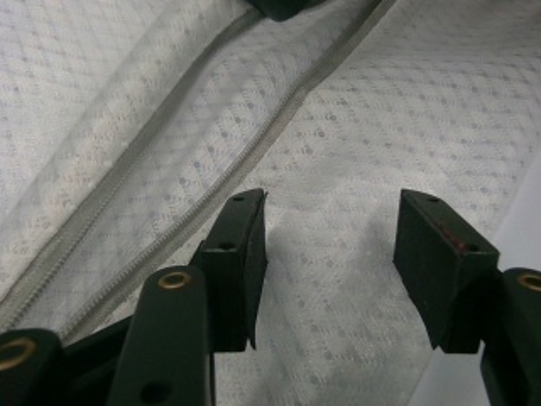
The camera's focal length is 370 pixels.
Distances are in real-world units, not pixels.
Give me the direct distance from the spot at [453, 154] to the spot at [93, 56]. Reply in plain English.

14 centimetres

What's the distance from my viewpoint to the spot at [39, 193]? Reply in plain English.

Roughly 12 centimetres from the viewpoint.

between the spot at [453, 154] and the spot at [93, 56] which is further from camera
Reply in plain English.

The spot at [93, 56] is farther.

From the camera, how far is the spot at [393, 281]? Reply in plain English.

Its depth is about 11 centimetres.

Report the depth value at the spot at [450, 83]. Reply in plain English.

Maybe 13 centimetres.

